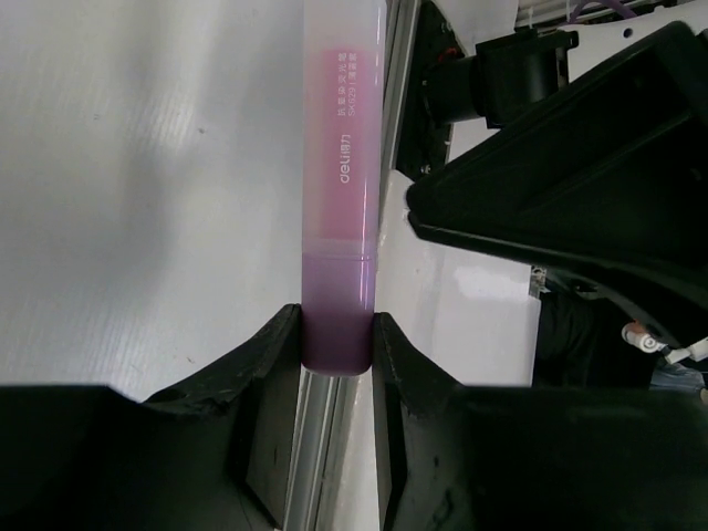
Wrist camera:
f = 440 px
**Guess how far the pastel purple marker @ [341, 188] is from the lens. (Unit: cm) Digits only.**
12.8

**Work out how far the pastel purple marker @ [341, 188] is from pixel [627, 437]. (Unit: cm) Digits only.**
10.5

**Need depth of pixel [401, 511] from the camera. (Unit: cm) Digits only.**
7.0

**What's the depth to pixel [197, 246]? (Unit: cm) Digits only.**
27.7

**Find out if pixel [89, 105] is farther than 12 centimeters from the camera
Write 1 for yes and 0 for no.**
1

